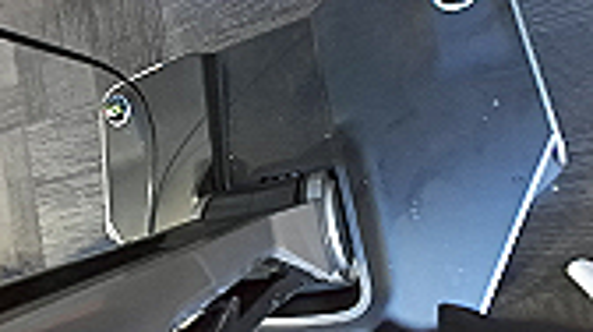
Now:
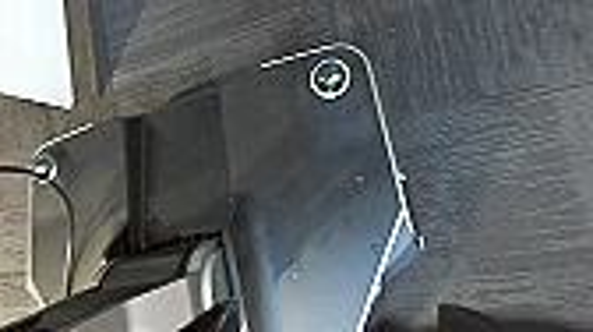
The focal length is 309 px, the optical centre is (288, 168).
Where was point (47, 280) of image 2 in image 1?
[126, 222]
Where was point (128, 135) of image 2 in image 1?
[206, 73]
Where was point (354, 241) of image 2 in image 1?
[489, 173]
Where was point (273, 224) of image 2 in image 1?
[385, 157]
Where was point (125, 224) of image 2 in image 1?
[209, 163]
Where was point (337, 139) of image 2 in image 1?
[465, 58]
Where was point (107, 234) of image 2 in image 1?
[190, 176]
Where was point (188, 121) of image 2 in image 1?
[272, 55]
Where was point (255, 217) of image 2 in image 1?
[363, 150]
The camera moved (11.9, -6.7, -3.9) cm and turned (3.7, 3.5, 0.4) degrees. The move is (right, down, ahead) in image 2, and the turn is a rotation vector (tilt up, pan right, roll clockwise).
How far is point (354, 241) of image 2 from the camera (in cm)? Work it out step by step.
In image 1: (489, 173)
Lens distortion: small
Corrected for the turn = (489, 173) rotated by (-3.7, -3.5, -0.4) degrees = (464, 191)
Shift in x = 464 - 354 = 110 px
Pixels from centre = 464 - 288 = 176 px
Depth = (focal length * move right - pixels from centre * move ahead) / shift = (309 * 11.9 - 176 * (-3.9)) / 110 = (3677.1 - (-686.4)) / 110 = 4363.5 / 110 = 39.7 cm
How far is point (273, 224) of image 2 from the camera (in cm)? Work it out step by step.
In image 1: (385, 157)
Lens distortion: small
Corrected for the turn = (385, 157) rotated by (-3.7, -3.5, -0.4) degrees = (365, 176)
Shift in x = 365 - 273 = 92 px
Pixels from centre = 365 - 288 = 77 px
Depth = (focal length * move right - pixels from centre * move ahead) / shift = (309 * 11.9 - 77 * (-3.9)) / 92 = (3677.1 - (-300.3)) / 92 = 3977.4 / 92 = 43.2 cm
